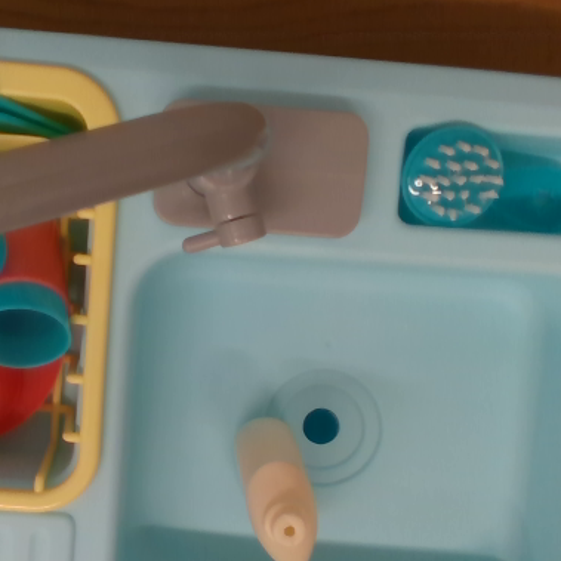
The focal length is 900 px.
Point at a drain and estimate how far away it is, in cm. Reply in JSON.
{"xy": [326, 406], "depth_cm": 45.1}
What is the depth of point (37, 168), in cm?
20.8
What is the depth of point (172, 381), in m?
0.446
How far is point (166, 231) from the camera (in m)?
0.375
